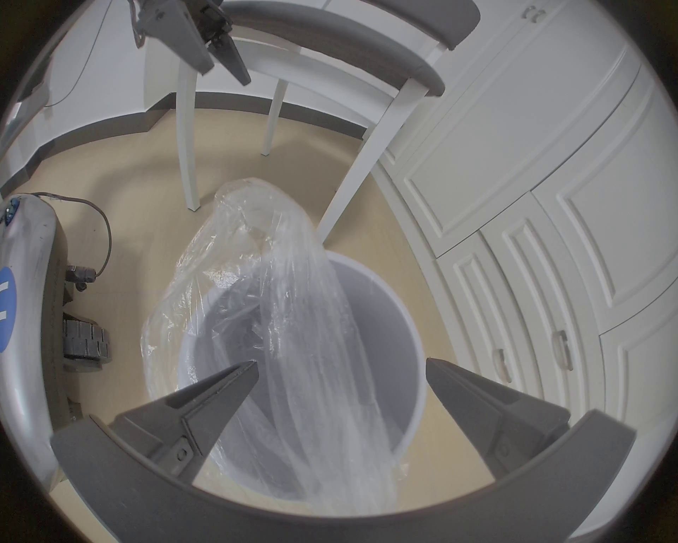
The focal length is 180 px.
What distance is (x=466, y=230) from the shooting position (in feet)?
1.615

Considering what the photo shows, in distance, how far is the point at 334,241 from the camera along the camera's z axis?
53.9 centimetres

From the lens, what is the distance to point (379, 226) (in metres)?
0.681

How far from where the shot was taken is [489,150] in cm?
37.9

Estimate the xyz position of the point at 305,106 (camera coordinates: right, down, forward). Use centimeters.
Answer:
(-19.1, -95.3, 82.7)

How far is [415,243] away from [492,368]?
514 millimetres

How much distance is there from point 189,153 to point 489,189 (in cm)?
74.9

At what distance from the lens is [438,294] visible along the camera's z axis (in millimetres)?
606

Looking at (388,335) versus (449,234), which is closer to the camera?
(388,335)

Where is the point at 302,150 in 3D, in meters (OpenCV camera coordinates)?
(-0.164, -0.543, 0.722)

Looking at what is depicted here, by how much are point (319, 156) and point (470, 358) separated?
1007mm

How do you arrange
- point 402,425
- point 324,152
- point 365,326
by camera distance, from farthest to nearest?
point 324,152 > point 365,326 > point 402,425

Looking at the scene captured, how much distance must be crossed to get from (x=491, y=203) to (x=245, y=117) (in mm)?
1114

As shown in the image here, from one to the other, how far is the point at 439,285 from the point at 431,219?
0.783ft

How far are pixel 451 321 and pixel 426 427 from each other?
0.347 metres

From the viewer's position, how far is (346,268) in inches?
7.89

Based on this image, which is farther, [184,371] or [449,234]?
[449,234]

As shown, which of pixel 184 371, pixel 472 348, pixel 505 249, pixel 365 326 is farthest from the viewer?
pixel 472 348

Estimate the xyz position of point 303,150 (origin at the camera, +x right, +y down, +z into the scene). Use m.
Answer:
(-0.161, -0.545, 0.725)

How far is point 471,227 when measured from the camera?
1.565 ft

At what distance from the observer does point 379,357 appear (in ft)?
0.754

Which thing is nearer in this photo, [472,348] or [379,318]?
[379,318]

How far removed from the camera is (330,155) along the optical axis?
0.807 m
